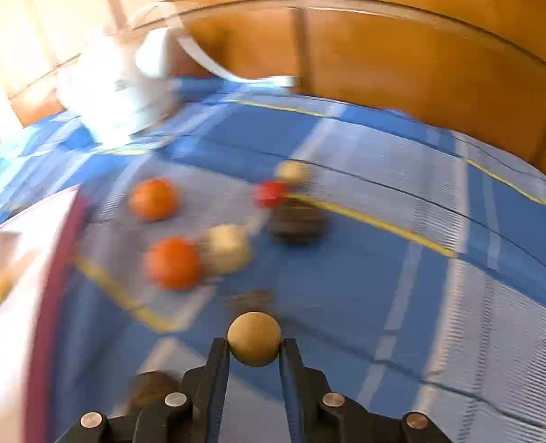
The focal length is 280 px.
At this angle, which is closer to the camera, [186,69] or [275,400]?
[275,400]

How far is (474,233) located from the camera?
20.5cm

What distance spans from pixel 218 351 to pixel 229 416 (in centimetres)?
7.5

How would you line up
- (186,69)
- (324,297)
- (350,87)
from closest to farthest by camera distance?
(324,297) < (350,87) < (186,69)

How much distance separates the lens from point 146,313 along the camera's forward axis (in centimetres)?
18.2

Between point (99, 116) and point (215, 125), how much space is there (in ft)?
0.584

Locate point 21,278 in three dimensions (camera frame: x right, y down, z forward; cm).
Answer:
(-28.5, 4.9, 21.6)

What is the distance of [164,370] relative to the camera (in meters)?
0.153

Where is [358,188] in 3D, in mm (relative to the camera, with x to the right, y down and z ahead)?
(78, -33, 250)

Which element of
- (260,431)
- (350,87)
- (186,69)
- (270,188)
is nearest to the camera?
(260,431)

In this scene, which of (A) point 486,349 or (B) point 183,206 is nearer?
(A) point 486,349

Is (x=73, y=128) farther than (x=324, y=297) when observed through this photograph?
Yes

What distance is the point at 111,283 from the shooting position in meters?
0.190

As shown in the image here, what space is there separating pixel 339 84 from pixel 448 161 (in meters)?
0.200

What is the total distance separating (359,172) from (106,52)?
367mm

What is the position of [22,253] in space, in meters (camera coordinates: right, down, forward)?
(-0.312, 0.023, 0.244)

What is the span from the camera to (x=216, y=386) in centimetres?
7.5

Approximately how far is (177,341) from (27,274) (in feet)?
0.721

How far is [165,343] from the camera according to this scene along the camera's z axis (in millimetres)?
166

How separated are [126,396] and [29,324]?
0.103 m

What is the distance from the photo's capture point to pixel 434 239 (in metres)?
0.206

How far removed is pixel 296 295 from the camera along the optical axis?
186 millimetres

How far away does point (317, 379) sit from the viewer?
0.080 m
